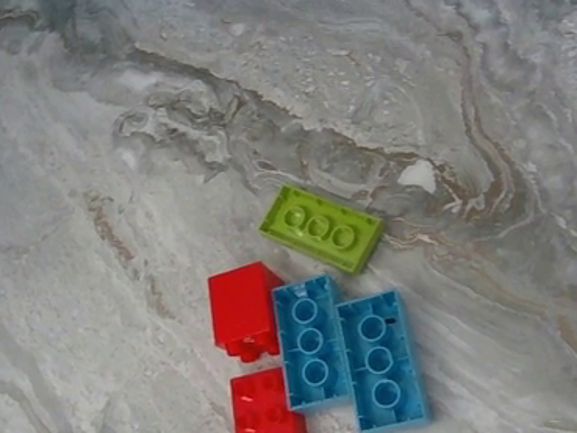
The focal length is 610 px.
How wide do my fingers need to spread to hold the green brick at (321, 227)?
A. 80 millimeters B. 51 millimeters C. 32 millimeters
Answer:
C. 32 millimeters
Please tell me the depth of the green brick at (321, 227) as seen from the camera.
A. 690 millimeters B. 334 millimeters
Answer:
B. 334 millimeters
